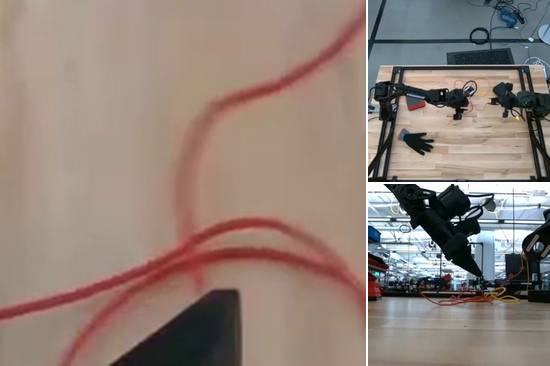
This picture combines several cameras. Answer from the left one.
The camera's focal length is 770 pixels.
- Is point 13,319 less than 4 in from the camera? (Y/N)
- N
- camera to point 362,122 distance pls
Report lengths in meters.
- 0.194 m
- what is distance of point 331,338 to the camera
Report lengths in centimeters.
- 17.4 cm
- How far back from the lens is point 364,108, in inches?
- 7.7 in
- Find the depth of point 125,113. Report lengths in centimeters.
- 21.1 cm
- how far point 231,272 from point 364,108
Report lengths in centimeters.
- 5.4 cm
